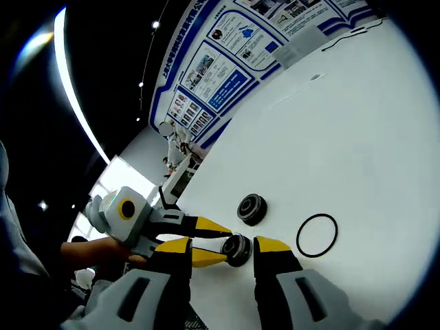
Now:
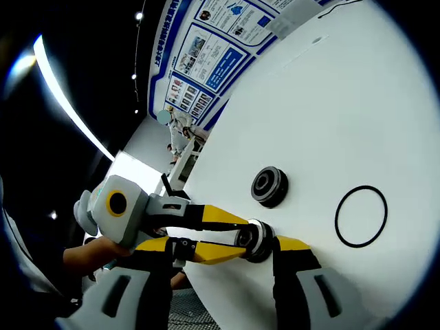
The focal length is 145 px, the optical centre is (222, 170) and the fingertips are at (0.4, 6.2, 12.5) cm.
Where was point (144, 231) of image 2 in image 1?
[145, 235]
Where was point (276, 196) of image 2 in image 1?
[255, 217]
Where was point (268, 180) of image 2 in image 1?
[251, 204]
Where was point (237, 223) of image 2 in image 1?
[223, 231]
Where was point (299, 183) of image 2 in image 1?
[275, 208]
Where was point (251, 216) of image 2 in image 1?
[235, 231]
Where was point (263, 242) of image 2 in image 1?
[242, 250]
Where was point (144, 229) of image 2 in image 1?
[144, 234]
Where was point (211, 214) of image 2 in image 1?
[203, 224]
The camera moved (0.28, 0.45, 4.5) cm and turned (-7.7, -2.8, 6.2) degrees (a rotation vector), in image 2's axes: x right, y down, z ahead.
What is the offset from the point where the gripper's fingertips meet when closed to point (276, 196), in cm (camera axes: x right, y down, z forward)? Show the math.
Same point in image 1: (255, 217)
Lens distortion: small
With the camera's turn undone = (255, 217) rotated by (7.7, 2.8, -6.2) degrees = (265, 193)
Parallax in x = 265 − 276 = -11 px
Pixels from centre = 265 − 222 = 43 px
Depth = (focal length × move right − pixels from centre × move ahead) / parallax = (145 × 0.28 − 43 × 4.5) / (-11) = (40.6 − 193.5) / (-11) = -152.9 / (-11) = 13.9 cm
Right of the camera ≈ 5.4 cm
Down from the camera ≈ 2.7 cm
From the fingertips = (right, down, depth) − fingertips = (5.4, 2.7, 13.9) − (0.4, 6.2, 12.5) = (5.0, -3.5, 1.4) cm
Between the fingers? no
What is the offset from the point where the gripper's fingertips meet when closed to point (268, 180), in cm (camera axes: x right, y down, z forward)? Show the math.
Same point in image 1: (251, 204)
Lens distortion: small
With the camera's turn undone = (251, 204) rotated by (7.7, 2.8, -6.2) degrees = (260, 181)
Parallax in x = 260 − 268 = -8 px, too small to triangulate
Depth by eye ≈ 14.4 cm
Right of the camera ≈ 4.7 cm
Down from the camera ≈ 1.1 cm
From the fingertips = (right, down, depth) − fingertips = (4.7, 1.1, 14.4) − (0.4, 6.2, 12.5) = (4.3, -5.1, 1.9) cm
Between the fingers? no
